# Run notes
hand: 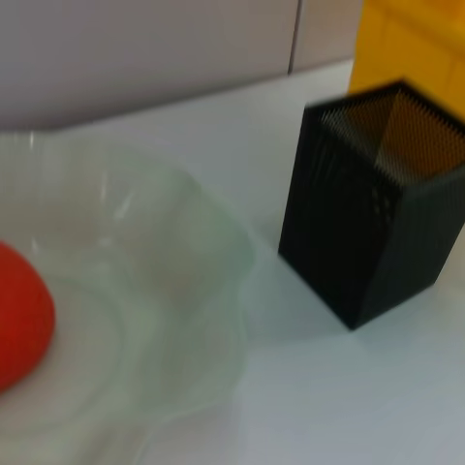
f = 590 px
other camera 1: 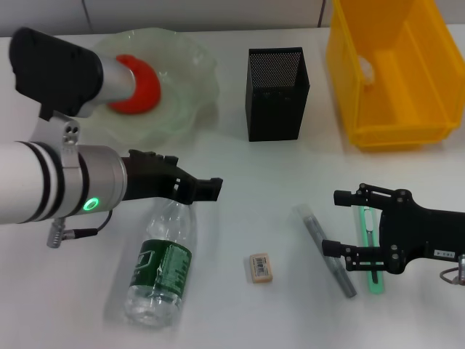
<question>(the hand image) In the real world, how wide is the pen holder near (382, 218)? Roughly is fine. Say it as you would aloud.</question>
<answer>one hundred two millimetres</answer>
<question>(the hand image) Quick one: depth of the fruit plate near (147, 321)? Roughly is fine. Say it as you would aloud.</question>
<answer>three hundred twelve millimetres</answer>
